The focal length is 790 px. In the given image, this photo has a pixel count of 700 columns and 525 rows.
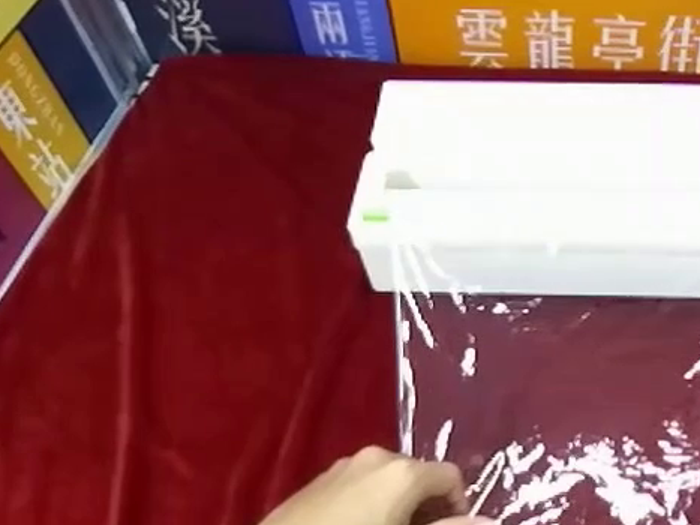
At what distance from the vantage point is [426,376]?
562 mm

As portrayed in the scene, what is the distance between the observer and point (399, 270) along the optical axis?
0.592m

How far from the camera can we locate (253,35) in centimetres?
92.6

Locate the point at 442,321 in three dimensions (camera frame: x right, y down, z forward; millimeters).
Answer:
(65, 42, 575)

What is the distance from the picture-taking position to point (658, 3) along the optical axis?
0.755m

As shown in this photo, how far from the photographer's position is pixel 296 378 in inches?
24.44

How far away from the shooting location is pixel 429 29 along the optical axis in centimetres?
85.2

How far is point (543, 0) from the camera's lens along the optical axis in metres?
0.793

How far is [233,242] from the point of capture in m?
0.733

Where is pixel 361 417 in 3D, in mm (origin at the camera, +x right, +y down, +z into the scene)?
(7, 113, 593)

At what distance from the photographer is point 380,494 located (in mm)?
428
